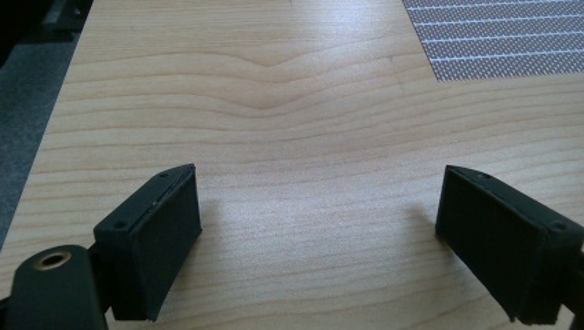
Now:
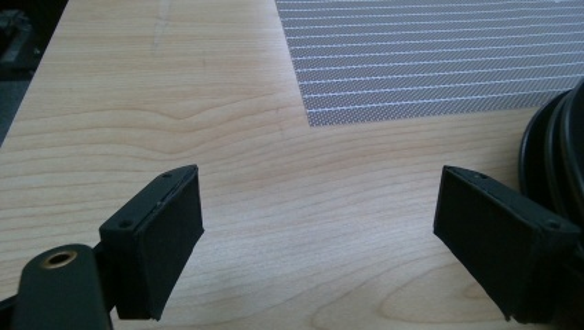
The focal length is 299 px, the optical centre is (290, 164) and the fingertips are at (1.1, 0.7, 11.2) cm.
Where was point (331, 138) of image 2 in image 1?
[468, 95]
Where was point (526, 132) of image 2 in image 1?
out of view
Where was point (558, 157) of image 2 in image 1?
out of view
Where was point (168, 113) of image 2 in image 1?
[253, 58]
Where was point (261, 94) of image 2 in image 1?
[366, 37]
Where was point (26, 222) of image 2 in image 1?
[94, 188]
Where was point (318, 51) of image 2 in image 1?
out of view
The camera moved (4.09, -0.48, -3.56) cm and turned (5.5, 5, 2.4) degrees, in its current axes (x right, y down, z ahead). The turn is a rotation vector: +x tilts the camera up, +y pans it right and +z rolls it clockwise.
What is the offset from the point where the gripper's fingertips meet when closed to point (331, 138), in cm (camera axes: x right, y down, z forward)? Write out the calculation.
Match in image 1: (468, 95)
Lens distortion: small
With the camera's turn undone = (468, 95) rotated by (-5.5, -5, -2.4) degrees = (429, 121)
Disparity in x = 429 - 331 = 98 px
Pixels from centre = 429 - 290 = 139 px
Depth = (focal length · move right - pixels from centre · move ahead) / disparity = (299 · 4.09 - 139 · (-3.56)) / 98 = (1222.91 - (-494.84)) / 98 = 1717.75 / 98 = 17.5 cm
Right of the camera = (x - centre x) · depth / focal length = (331 - 290) · 17.5 / 299 = 2.4 cm
Down from the camera = (y - centre y) · depth / focal length = (138 - 164) · 17.5 / 299 = -1.5 cm
Offset = (right, down, depth) - fingertips = (2.4, -1.5, 17.5) - (1.1, 0.7, 11.2) = (1.3, -2.2, 6.3) cm
Would closing now pinch that exact spot? no
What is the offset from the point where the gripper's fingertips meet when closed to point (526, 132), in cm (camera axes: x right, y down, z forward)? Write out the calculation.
Match in image 1: out of view, so can't triangulate
Depth ≈ 14.5 cm
Right of the camera ≈ 11.6 cm
Down from the camera ≈ -1.6 cm
Offset = (right, down, depth) - fingertips = (11.6, -1.6, 14.5) - (1.1, 0.7, 11.2) = (10.5, -2.3, 3.3) cm
Would closing now pinch that exact spot? no
